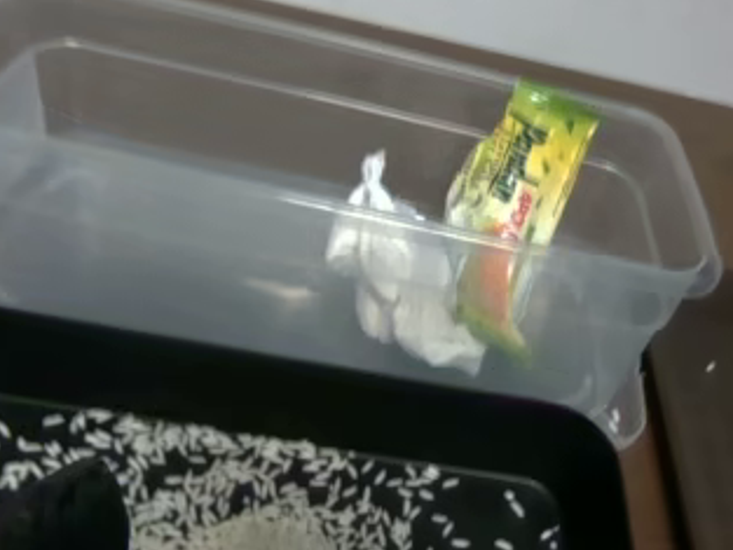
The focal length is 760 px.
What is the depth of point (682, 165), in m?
0.348
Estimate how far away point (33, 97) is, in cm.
36.3
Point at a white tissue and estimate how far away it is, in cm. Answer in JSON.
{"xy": [401, 270], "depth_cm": 28.1}
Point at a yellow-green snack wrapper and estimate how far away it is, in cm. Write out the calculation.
Location: (516, 179)
Edge pixels: (449, 198), (554, 229)
Size in pixels = √((554 − 449)² + (229 − 198)²) = 109 px
True size ≈ 5.3 cm
Distance = focal length × true size ÷ size in pixels = 760 × 5.3 ÷ 109 = 37.0 cm
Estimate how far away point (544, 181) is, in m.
0.367
